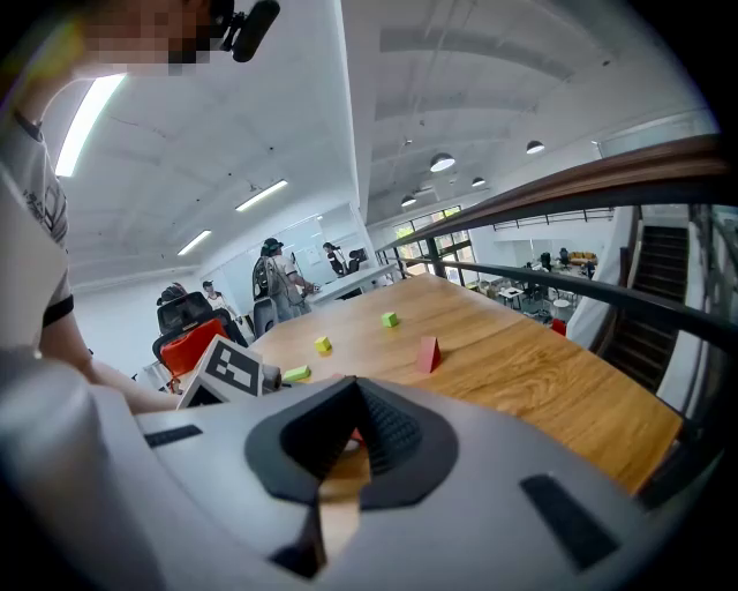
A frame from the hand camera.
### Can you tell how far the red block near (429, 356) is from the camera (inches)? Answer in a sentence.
The distance between the lens and the red block near (429, 356) is 10.4 in.

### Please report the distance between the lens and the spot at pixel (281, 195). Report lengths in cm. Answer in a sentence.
In camera coordinates, the spot at pixel (281, 195) has a depth of 386.5 cm.

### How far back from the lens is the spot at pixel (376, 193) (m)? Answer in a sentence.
Measured from the camera, the spot at pixel (376, 193) is 5.408 m away.

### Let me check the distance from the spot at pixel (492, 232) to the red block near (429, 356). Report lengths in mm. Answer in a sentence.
The straight-line distance between the spot at pixel (492, 232) and the red block near (429, 356) is 7325 mm.

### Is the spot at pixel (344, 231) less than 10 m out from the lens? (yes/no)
yes

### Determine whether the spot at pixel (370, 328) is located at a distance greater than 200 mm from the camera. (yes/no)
yes

